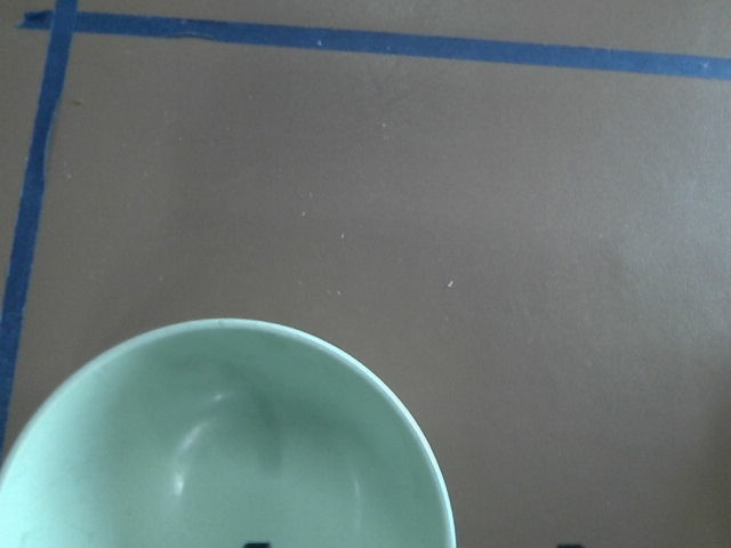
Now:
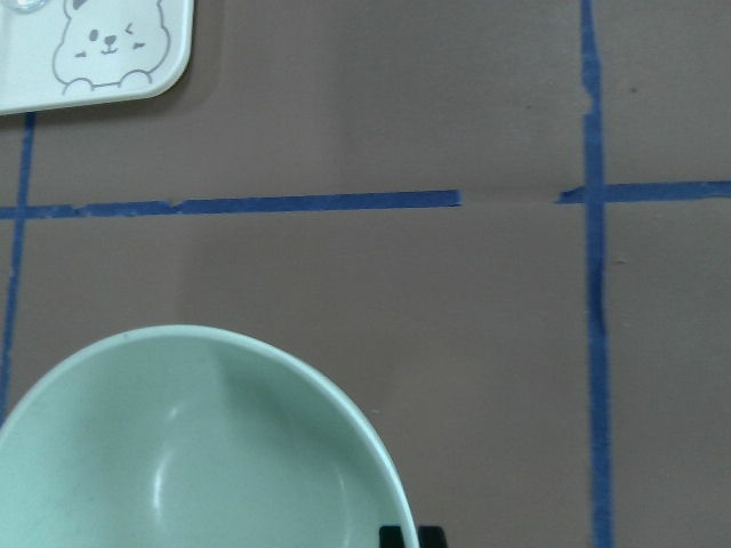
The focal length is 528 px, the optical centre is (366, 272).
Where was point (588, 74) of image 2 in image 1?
out of view
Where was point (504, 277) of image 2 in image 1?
out of view
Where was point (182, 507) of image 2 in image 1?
out of view
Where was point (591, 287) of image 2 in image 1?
[37, 129]
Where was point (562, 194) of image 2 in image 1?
[27, 17]
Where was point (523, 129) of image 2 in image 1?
out of view
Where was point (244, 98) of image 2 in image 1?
out of view
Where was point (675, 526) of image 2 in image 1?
hidden
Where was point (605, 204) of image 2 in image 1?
[74, 35]
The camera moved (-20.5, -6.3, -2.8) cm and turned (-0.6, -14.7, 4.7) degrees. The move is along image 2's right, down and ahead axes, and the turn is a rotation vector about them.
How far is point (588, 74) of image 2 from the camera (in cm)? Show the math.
Same point in image 1: out of view, so can't triangulate
Depth by eye ≈ 29.9 cm
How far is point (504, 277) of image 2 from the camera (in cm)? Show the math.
Same point in image 1: out of view, so can't triangulate
Depth by eye ≈ 29.8 cm
